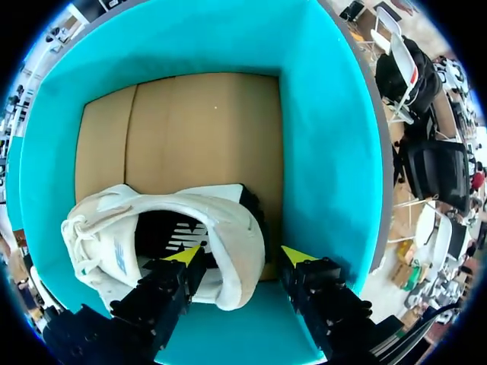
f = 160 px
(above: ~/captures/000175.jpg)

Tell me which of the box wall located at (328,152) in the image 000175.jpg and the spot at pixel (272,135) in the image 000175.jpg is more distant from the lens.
the spot at pixel (272,135) in the image 000175.jpg
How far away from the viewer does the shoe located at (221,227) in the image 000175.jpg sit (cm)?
around 8.6 cm
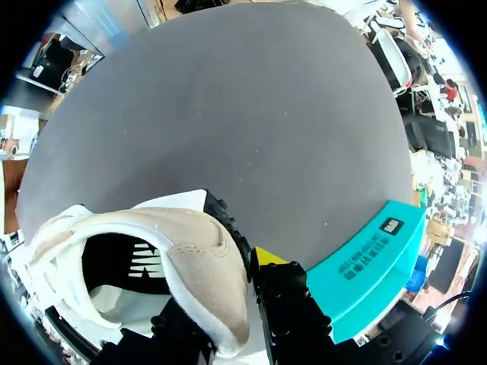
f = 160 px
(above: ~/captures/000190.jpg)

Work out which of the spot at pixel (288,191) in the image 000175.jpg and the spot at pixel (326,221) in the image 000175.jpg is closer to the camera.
the spot at pixel (326,221) in the image 000175.jpg
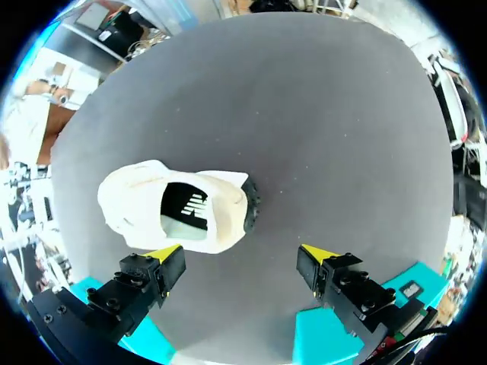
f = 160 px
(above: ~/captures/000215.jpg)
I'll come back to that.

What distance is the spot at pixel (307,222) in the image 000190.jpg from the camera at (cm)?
around 28.0 cm
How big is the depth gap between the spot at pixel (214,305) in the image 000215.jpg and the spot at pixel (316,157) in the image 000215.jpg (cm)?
around 4.4 cm
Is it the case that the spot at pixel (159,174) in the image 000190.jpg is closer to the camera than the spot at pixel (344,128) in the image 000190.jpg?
yes
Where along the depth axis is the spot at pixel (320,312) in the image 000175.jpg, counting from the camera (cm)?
around 4.4 cm
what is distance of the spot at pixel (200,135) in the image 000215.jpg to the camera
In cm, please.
around 23.4 cm
